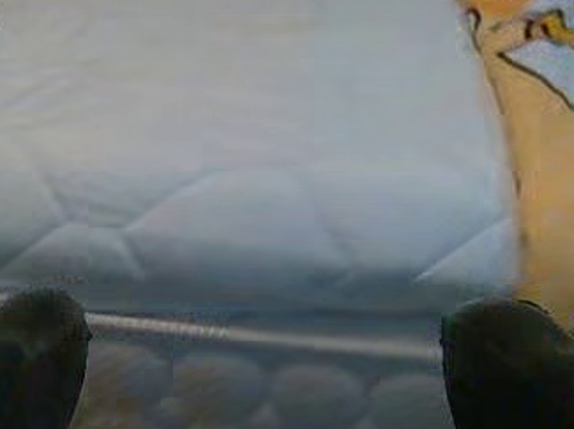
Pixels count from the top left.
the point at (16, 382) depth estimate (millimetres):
68
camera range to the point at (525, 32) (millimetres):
649
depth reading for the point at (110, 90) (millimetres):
565
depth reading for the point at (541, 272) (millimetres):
455
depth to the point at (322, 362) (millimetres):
467
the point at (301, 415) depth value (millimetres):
482
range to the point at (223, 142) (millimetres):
509
